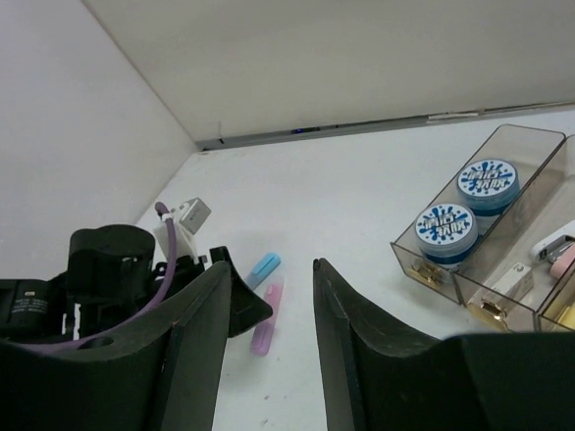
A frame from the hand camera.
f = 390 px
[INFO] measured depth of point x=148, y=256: 34 cm
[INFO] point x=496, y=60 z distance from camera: 57 cm
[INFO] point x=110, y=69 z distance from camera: 85 cm
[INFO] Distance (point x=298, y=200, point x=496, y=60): 37 cm
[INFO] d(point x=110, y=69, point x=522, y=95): 81 cm
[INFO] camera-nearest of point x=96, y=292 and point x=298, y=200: point x=96, y=292
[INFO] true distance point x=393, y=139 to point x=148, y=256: 49 cm
